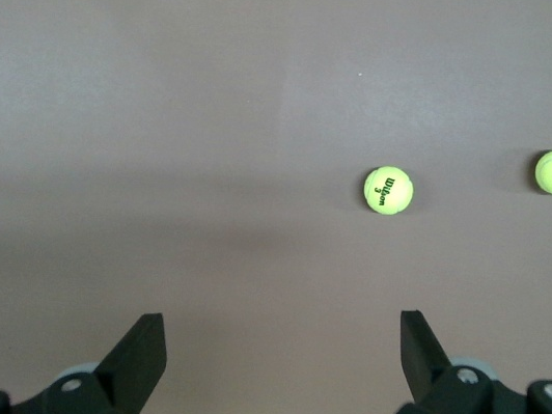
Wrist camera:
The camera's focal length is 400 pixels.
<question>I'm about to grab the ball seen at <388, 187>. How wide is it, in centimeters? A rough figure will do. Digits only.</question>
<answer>7</answer>
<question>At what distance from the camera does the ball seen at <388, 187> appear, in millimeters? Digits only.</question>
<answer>553</answer>
